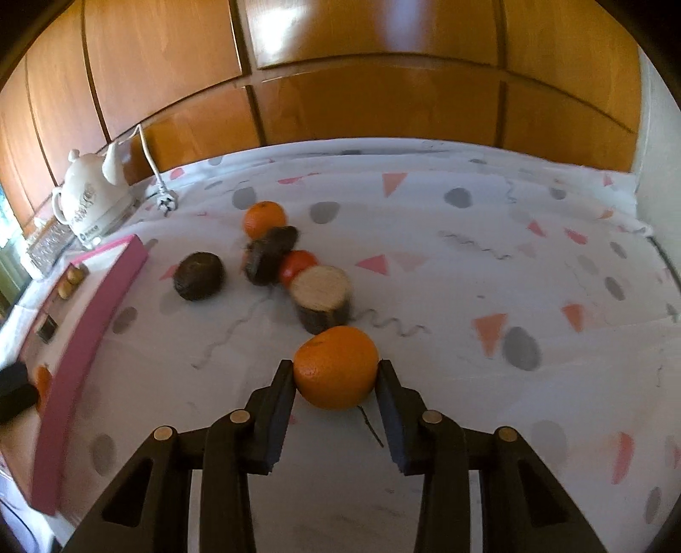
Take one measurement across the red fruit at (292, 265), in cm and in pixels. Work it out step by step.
Physical size: about 2.8 cm
Opposite edges: (278, 278), (310, 252)
Apparent size = sqrt((310 - 278)^2 + (278 - 252)^2) = 41 px
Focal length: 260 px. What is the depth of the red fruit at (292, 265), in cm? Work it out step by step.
Distance = focal length * physical size / apparent size = 260 * 2.8 / 41 = 17.8 cm
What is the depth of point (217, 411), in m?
0.124
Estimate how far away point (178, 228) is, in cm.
26.3
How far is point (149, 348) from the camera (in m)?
0.155
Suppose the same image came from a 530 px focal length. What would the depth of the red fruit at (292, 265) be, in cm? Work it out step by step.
Distance = focal length * physical size / apparent size = 530 * 2.8 / 41 = 36.2 cm
